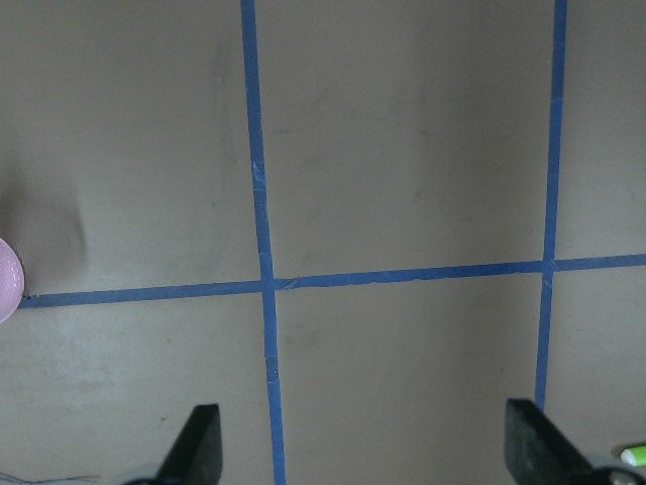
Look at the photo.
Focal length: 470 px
How far away from the viewer does the surface at [547, 327] sit?
=> 409 mm
How far away from the viewer does the surface at [217, 298] sit?
=> 375 mm
How far away from the viewer does the surface at [43, 168] sit?
=> 342 mm
How far away from the viewer does the surface at [210, 383] sit?
=> 389 mm
How far away from the viewer does the surface at [201, 464] sit?
=> 122 mm
How far away from the viewer does the surface at [57, 294] sit?
=> 361 mm
What's the camera depth reading for the surface at [614, 403]?
=> 431 mm
